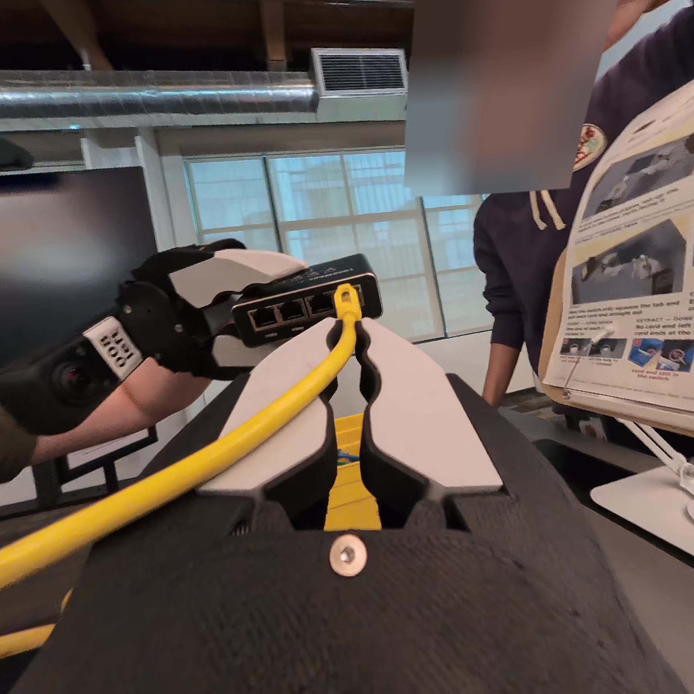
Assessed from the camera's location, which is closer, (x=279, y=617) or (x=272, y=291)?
(x=279, y=617)

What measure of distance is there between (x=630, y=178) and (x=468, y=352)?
121.54 inches

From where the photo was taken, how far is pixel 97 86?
6.547 feet

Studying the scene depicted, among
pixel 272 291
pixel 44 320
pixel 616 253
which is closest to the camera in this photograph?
pixel 272 291

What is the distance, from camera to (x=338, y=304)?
147mm

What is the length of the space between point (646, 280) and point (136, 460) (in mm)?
3046

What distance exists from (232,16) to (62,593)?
11.390 feet

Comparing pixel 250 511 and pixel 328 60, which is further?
pixel 328 60

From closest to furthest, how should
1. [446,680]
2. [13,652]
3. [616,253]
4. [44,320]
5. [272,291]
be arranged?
1. [446,680]
2. [13,652]
3. [272,291]
4. [616,253]
5. [44,320]

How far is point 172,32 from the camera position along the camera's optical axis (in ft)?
7.586

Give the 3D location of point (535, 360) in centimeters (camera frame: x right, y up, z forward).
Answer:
(41.9, -2.8, 68.1)

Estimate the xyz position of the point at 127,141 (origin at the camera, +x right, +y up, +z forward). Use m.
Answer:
(-1.728, 1.634, 2.460)

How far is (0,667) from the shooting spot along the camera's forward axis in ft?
1.482

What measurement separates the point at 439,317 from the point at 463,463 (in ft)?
11.168

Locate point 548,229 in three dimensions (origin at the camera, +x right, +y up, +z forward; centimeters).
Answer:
(38.7, 22.5, 57.9)

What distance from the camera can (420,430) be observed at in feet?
0.253

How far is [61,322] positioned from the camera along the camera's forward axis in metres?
1.320

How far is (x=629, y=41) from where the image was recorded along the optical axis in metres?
2.077

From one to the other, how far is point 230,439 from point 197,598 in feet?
0.093

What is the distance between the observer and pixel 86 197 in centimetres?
133.3

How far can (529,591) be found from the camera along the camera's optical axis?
0.047 m

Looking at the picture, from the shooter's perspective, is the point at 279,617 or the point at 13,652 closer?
the point at 279,617

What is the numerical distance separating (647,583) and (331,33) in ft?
11.860
